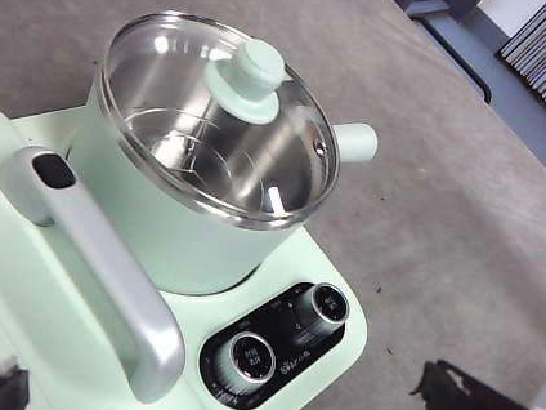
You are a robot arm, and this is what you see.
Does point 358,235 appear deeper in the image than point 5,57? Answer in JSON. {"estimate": true}
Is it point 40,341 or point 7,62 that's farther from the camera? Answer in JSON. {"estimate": "point 7,62"}
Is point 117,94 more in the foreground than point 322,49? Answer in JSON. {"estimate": true}
